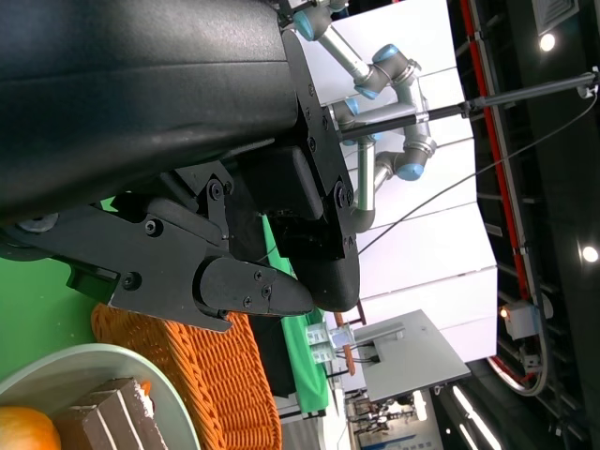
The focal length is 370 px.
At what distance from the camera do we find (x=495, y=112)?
4.488 meters

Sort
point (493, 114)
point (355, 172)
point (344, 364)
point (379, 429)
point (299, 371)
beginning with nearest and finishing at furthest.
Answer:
1. point (299, 371)
2. point (344, 364)
3. point (355, 172)
4. point (493, 114)
5. point (379, 429)

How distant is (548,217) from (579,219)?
0.465 metres

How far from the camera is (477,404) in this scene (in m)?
5.536

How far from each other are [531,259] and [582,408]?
1.908 meters

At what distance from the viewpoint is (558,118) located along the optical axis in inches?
139.61

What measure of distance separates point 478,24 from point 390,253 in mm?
3477

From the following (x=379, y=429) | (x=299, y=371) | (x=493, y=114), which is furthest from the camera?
(x=379, y=429)

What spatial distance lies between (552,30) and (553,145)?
1.077 meters

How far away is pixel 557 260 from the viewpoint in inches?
159.29

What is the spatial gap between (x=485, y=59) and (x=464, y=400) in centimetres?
484.9

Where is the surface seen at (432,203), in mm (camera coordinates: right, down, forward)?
(734, -128, 2127)

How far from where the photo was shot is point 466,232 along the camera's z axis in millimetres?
2147

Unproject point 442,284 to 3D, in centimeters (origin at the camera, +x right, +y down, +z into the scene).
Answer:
(83.1, 35.6, 222.2)

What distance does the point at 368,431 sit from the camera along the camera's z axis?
541.9cm

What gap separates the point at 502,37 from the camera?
4074mm

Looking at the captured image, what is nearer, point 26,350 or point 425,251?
point 26,350

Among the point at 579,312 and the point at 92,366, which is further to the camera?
the point at 579,312

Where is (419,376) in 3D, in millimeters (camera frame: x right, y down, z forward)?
(398, 528, 1279)

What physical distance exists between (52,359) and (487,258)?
2342 millimetres

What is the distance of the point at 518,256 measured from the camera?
15.339 ft

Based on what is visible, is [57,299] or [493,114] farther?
[493,114]

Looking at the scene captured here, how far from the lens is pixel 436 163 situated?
208.6cm
